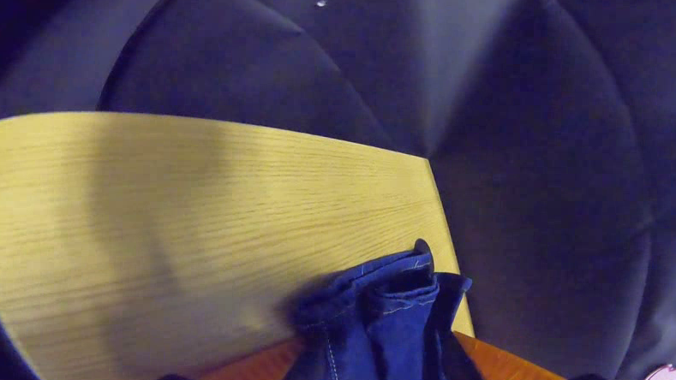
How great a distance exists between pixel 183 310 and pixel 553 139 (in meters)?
0.383

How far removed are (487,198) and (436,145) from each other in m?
0.127

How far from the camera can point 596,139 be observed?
0.197m

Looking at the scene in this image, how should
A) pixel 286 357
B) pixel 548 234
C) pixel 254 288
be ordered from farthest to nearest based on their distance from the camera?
pixel 548 234 > pixel 254 288 > pixel 286 357

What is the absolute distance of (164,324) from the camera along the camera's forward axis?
101 millimetres

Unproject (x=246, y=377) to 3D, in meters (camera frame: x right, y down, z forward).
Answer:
(-0.042, 0.083, 0.082)

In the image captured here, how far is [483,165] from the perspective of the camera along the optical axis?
0.340 m

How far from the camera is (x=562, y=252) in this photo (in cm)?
25.1

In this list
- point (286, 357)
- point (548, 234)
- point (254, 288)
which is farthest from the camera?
point (548, 234)

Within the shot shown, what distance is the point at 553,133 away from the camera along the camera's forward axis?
243mm

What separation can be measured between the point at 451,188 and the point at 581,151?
211 millimetres

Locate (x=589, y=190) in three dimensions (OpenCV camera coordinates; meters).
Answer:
(0.284, -0.008, 0.216)

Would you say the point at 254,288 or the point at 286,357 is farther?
the point at 254,288

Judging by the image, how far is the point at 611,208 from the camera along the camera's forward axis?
7.59 inches

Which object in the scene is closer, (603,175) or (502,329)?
(603,175)

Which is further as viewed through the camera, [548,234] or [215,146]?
[548,234]

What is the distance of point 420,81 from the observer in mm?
337

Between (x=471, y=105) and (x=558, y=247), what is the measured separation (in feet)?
0.807

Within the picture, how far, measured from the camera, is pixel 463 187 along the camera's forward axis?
1.238 ft

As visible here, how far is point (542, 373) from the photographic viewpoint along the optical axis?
0.059m

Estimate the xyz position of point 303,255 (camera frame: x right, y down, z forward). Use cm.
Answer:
(-2.5, 5.2, 19.0)

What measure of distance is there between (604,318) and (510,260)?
0.180 metres

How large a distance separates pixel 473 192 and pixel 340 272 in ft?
0.855
